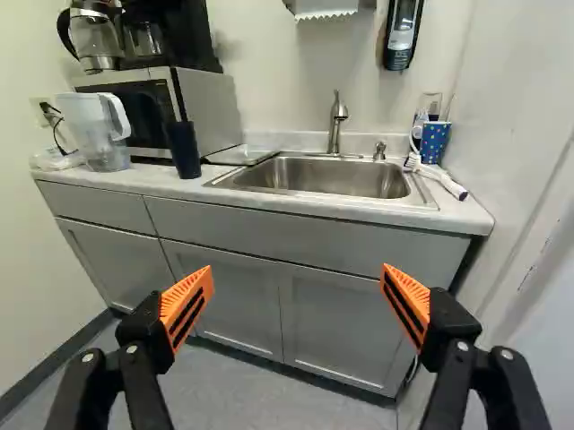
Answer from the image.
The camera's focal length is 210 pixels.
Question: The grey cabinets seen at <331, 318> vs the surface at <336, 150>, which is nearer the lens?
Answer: the grey cabinets seen at <331, 318>

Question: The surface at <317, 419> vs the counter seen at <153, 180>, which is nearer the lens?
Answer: the counter seen at <153, 180>

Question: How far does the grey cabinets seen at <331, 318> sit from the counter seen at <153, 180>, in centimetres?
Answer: 73.4cm

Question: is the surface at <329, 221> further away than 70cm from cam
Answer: nope

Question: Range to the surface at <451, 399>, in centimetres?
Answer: 8.3cm

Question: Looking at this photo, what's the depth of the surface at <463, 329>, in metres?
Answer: 0.108m

